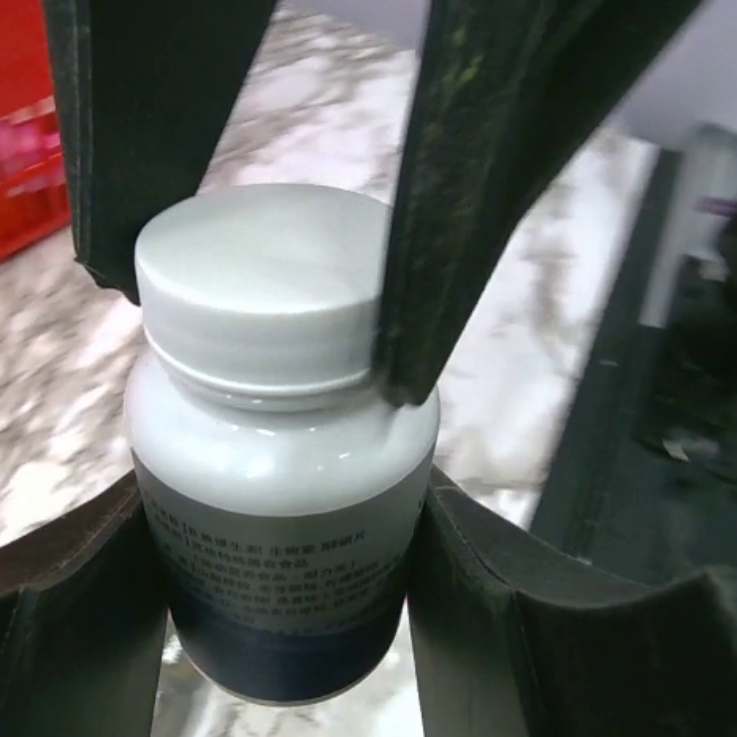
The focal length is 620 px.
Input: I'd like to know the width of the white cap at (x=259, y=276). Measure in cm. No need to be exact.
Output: 3 cm
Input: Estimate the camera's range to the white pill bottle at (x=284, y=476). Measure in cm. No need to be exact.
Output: 8 cm
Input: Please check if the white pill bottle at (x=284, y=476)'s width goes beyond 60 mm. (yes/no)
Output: no
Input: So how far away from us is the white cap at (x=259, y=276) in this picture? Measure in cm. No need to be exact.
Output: 7 cm
